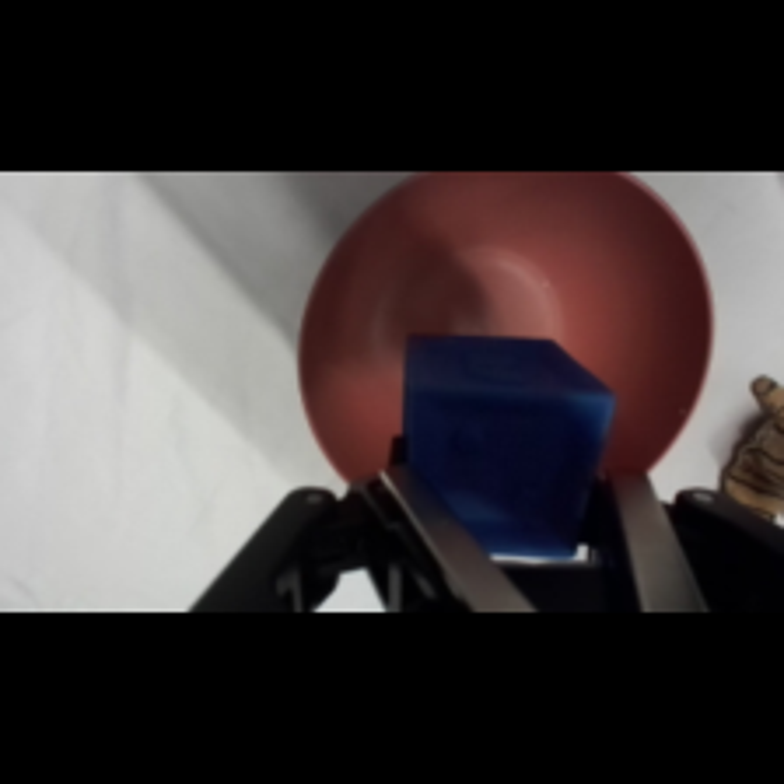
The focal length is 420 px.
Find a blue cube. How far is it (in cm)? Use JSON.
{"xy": [509, 435], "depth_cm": 11.4}
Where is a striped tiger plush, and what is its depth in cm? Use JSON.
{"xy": [754, 477], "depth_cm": 25.5}
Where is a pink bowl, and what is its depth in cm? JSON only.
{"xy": [596, 264], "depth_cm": 20.3}
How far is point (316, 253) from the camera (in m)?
0.22
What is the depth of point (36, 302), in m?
0.23
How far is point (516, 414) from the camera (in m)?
0.11
